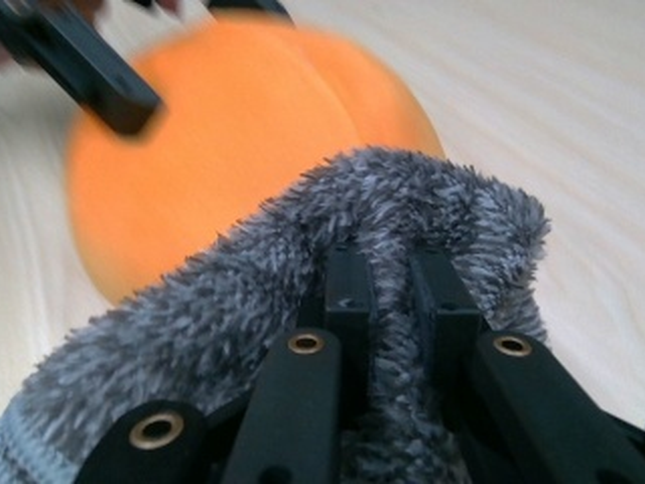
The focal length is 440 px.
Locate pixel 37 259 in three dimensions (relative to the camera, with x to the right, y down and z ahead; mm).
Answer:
(-128, 8, 200)

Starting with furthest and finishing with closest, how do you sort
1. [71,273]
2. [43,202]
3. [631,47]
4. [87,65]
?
[631,47] → [43,202] → [71,273] → [87,65]

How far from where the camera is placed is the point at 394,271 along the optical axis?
92mm

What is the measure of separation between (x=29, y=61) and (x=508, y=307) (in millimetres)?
148

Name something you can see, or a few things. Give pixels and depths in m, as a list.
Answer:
- fuzzy grey cloth (244, 303): 0.086 m

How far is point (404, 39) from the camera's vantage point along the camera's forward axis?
1.064 ft

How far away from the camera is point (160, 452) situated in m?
0.053

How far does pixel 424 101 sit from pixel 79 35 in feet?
0.648

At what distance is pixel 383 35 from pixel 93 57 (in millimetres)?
259

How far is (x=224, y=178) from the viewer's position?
10.2cm

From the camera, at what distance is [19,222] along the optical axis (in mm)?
216

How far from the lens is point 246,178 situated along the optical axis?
0.102 metres

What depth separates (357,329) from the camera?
72 millimetres

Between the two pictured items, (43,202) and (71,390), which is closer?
(71,390)

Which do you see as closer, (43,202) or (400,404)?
(400,404)

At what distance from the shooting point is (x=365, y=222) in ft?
0.306

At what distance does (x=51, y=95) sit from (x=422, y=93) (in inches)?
9.52

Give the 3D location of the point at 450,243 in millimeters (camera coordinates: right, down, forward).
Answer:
(30, 0, 101)
